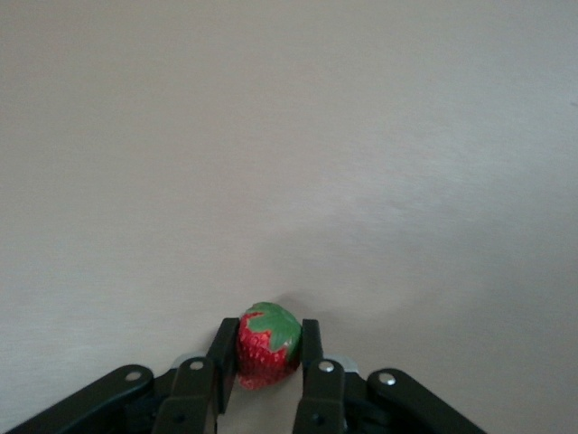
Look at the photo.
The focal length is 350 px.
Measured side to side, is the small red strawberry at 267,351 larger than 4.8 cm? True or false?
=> False
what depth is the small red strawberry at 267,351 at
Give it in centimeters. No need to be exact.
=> 13
